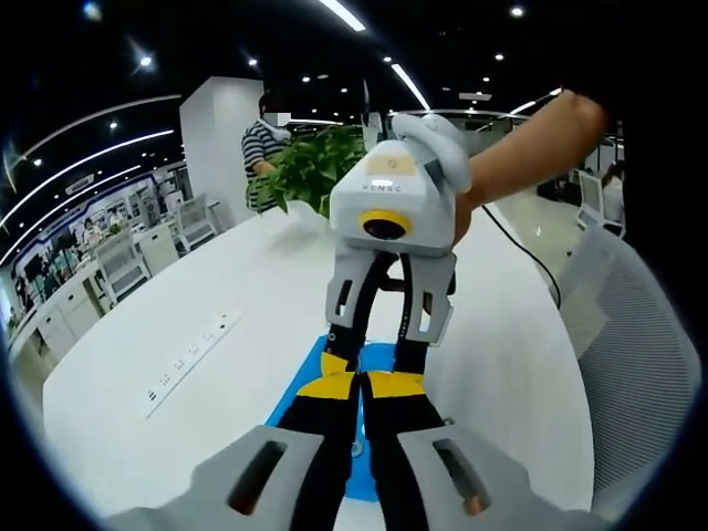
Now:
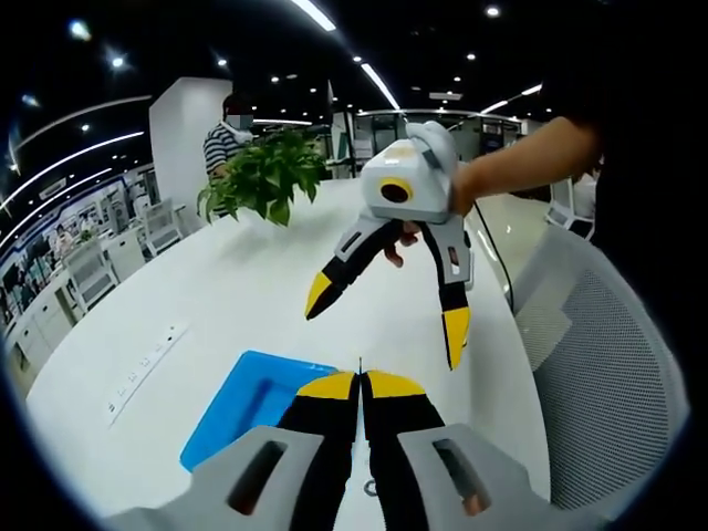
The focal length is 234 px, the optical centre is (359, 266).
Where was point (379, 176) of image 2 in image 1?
moved
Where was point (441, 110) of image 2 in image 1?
[471, 110]
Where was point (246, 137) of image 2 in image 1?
[284, 135]
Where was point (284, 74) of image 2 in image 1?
[316, 74]
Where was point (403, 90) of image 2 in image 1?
[433, 90]
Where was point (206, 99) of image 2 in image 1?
[237, 98]
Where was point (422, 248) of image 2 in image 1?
[470, 245]
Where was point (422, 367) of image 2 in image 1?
[484, 352]
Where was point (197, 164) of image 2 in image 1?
[234, 160]
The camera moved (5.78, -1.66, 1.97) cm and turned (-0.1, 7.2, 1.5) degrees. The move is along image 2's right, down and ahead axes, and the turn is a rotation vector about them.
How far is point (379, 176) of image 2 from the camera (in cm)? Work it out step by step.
Same point in image 1: it moved, so can't triangulate
Depth ≈ 17.2 cm
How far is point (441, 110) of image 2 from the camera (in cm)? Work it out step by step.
Same point in image 1: (471, 110)
Lens distortion: too large to triangulate
Depth ≈ 464.7 cm
